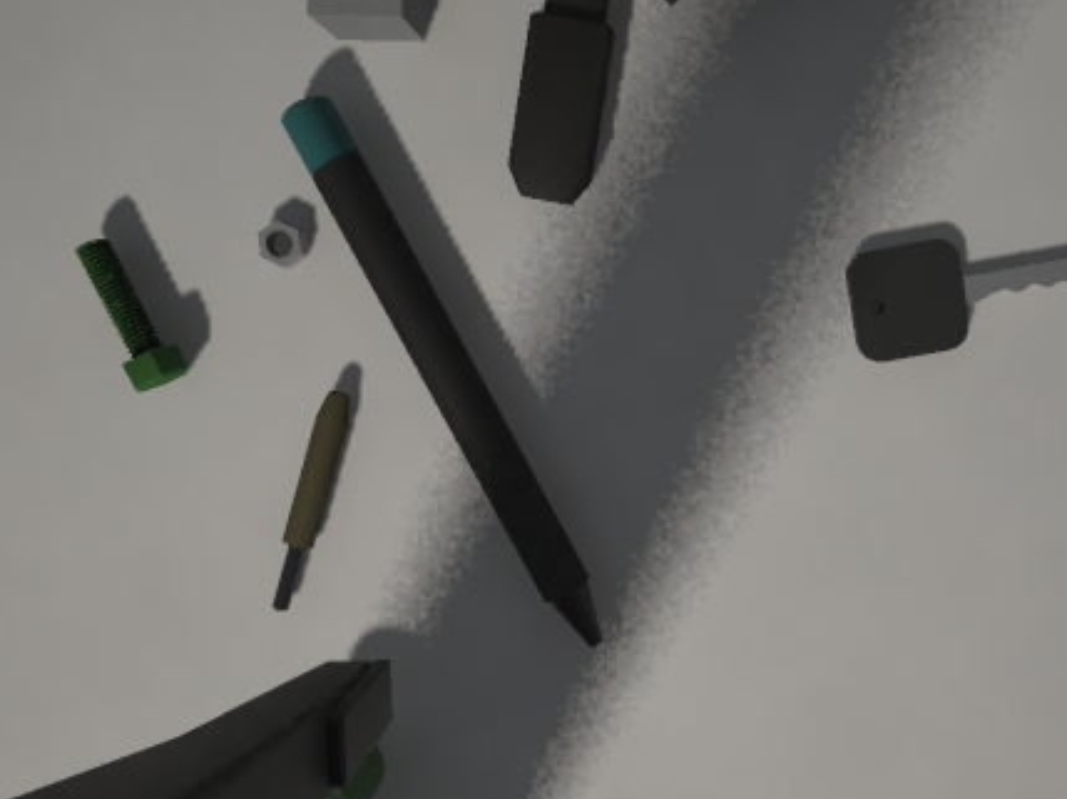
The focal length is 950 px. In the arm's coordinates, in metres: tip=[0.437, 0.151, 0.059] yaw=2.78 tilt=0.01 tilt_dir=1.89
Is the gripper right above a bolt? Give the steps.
Bolt: pixel (130, 319)
Where the gripper would land: (707, 513)
Offset right in the picture ≈ -0.137 m
Offset up in the picture ≈ 0.049 m
Picture right, in the arm's axes = (cos(yaw), sin(yaw)) = (cos(2.78), sin(2.78)) = (-0.935, 0.354)
Picture up, in the arm's axes = (-sin(yaw), cos(yaw)) = (-0.354, -0.935)
Move = offset right × picture right + offset up × picture up = -0.137 × (-0.935, 0.354) + 0.049 × (-0.354, -0.935) = (0.111, -0.094) m
New position = tip + move = (0.437, 0.151) + (0.111, -0.094) = (0.548, 0.057) m
Length of the move = √(0.111² + (-0.094)²) = 0.145 m
Lined up (within 0.02 m)? 0.145 ≥ 0.02, so no
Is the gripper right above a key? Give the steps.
Key: pixel (933, 294)
Where the gripper would land: (707, 513)
Offset right in the picture ≈ 0.054 m
Offset up in the picture ≈ 0.053 m
Picture right, in the arm's axes = (cos(yaw), sin(yaw)) = (cos(2.78), sin(2.78)) = (-0.935, 0.354)
Picture up, in the arm's axes = (-sin(yaw), cos(yaw)) = (-0.354, -0.935)
Move = offset right × picture right + offset up × picture up = 0.054 × (-0.935, 0.354) + 0.053 × (-0.354, -0.935) = (-0.069, -0.030) m
New position = tip + move = (0.437, 0.151) + (-0.069, -0.030) = (0.368, 0.121) m
Length of the move = √((-0.069)² + (-0.030)²) = 0.075 m
Lined up (within 0.02 m)? 0.075 ≥ 0.02, so no
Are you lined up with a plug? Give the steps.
Plug: pixel (312, 491)
Where the gripper would land: (707, 513)
Offset right in the picture ≈ -0.097 m
Offset up in the picture ≈ 0.007 m
Picture right, in the arm's axes = (cos(yaw), sin(yaw)) = (cos(2.78), sin(2.78)) = (-0.935, 0.354)
Picture up, in the arm's axes = (-sin(yaw), cos(yaw)) = (-0.354, -0.935)
Move = offset right × picture right + offset up × picture up = -0.097 × (-0.935, 0.354) + 0.007 × (-0.354, -0.935) = (0.088, -0.041) m
New position = tip + move = (0.437, 0.151) + (0.088, -0.041) = (0.525, 0.110) m
Length of the move = √(0.088² + (-0.041)²) = 0.097 m
Lined up (within 0.02 m)? 0.097 ≥ 0.02, so no
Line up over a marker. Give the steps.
Marker: pixel (441, 359)
Where the gripper would land: (707, 513)
Offset right in the picture ≈ -0.063 m
Offset up in the picture ≈ 0.039 m
Picture right, in the arm's axes = (cos(yaw), sin(yaw)) = (cos(2.78), sin(2.78)) = (-0.935, 0.354)
Picture up, in the arm's axes = (-sin(yaw), cos(yaw)) = (-0.354, -0.935)
Move = offset right × picture right + offset up × picture up = -0.063 × (-0.935, 0.354) + 0.039 × (-0.354, -0.935) = (0.045, -0.059) m
New position = tip + move = (0.437, 0.151) + (0.045, -0.059) = (0.482, 0.092) m
Length of the move = √(0.045² + (-0.059)²) = 0.074 m
Lined up before the move (within 0.02 m)? 0.074 ≥ 0.02, so no
